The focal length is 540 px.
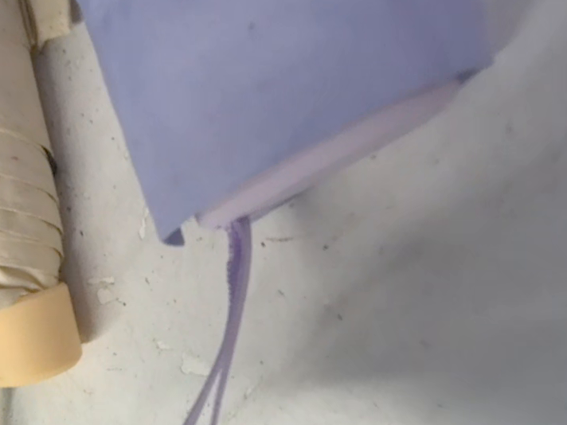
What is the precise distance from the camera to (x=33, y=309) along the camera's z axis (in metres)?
0.138

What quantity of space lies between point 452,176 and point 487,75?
17mm

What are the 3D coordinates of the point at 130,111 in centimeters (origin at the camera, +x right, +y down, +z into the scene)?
(-2.8, -1.7, 9.6)

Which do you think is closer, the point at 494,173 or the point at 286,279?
the point at 494,173

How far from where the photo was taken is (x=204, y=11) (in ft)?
0.286

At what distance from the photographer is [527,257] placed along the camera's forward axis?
0.108m

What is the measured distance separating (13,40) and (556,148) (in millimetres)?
131

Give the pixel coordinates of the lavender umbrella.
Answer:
[340, 154]

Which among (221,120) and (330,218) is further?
(330,218)

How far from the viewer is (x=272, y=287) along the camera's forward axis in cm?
13.1

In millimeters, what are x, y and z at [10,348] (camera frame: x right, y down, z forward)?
(-77, 36, 137)

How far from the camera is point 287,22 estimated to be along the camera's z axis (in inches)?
3.33

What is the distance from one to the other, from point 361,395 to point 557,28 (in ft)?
0.246

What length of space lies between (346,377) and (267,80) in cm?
6.9

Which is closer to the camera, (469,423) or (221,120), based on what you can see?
(221,120)

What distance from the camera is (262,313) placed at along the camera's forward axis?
13.3 cm

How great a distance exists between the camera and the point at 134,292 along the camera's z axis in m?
0.149

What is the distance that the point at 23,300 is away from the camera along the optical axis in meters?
0.137
